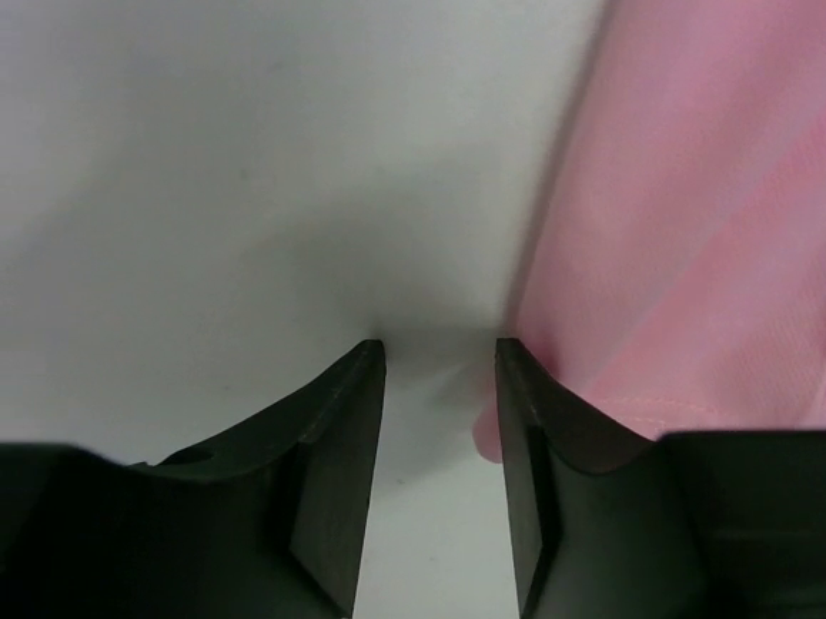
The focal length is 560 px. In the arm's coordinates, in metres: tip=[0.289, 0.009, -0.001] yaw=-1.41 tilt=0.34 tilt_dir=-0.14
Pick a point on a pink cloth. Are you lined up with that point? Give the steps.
Pink cloth: at (721, 281)
Going straight down, the gripper lands at: (438, 350)
Offset right in the picture ≈ 0.075 m
Offset up in the picture ≈ 0.016 m
Picture right, in the arm's axes = (cos(yaw), sin(yaw)) = (cos(-1.41), sin(-1.41)) = (0.160, -0.987)
Picture up, in the arm's axes = (-sin(yaw), cos(yaw)) = (0.987, 0.160)
Move = offset right · picture right + offset up · picture up = 0.075 · (0.160, -0.987) + 0.016 · (0.987, 0.160) = (0.028, -0.071) m
Goal = tip + move = (0.289, 0.009) + (0.028, -0.071) = (0.317, -0.062) m
Length of the move = √(0.028² + (-0.071)²) = 0.076 m
Lined up (within 0.02 m)? 0.076 ≥ 0.02, so no
